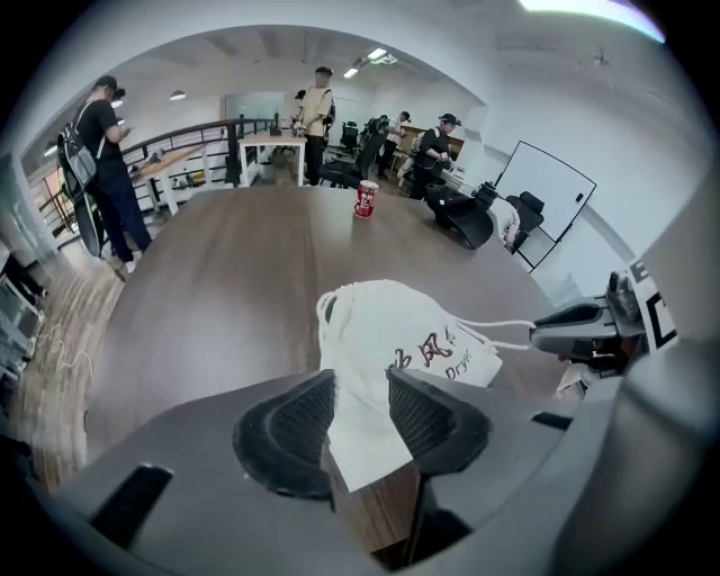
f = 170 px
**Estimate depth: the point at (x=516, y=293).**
39.8 centimeters

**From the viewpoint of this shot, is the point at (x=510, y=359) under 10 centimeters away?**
no

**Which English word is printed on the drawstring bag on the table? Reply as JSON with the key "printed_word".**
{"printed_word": "Dryer"}

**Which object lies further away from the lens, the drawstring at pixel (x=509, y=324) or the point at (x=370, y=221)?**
the point at (x=370, y=221)

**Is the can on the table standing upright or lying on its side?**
The can is standing upright.

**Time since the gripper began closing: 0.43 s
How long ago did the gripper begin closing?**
0.43 s ago

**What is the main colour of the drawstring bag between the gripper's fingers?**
The drawstring bag is white.

